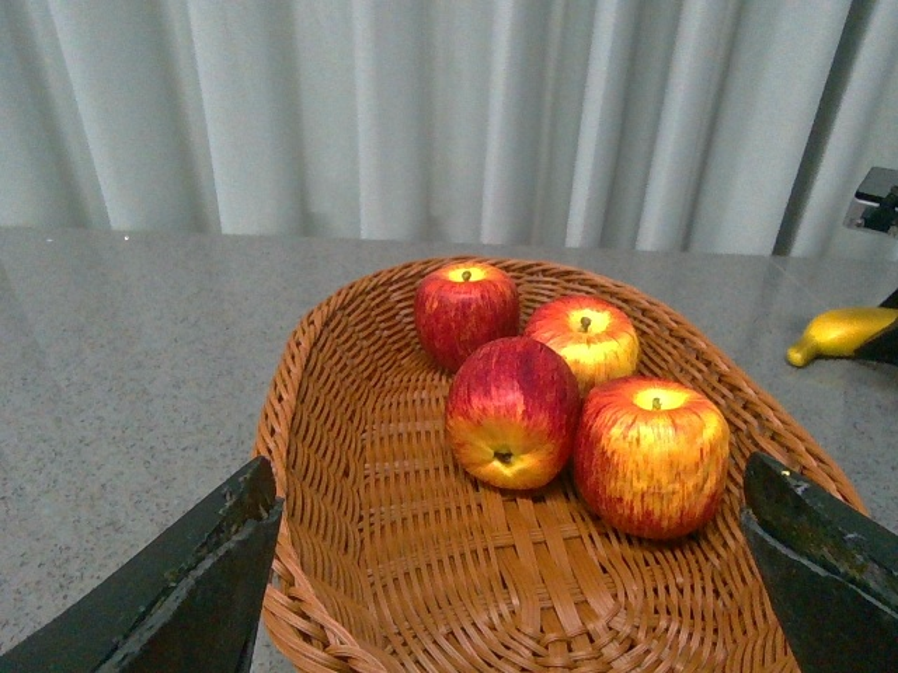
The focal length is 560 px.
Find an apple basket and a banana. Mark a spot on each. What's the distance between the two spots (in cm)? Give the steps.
Apple basket: pixel (413, 567), depth ~ 24.5 cm
Banana: pixel (836, 332), depth ~ 43.9 cm
Offset in the image plane ~ 34.0 cm
Depth offset = 43.9 - 24.5 = 19.4 cm
Straight-line distance = sqrt(offset in the image plane**2 + depth offset**2) = sqrt(34.0**2 + 19.4**2) = 39.1 cm
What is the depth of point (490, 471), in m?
0.277
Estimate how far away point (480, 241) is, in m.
0.669
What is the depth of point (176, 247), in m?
0.618
